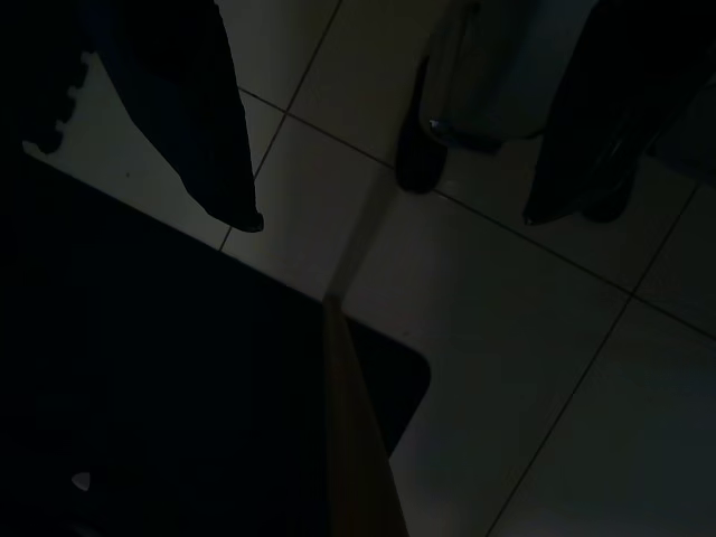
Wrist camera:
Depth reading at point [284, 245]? 68 cm
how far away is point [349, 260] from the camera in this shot 67 cm
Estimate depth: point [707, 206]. 62 cm
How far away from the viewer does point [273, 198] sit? 67 cm
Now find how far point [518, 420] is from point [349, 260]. 37 cm
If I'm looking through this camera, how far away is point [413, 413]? 70 cm
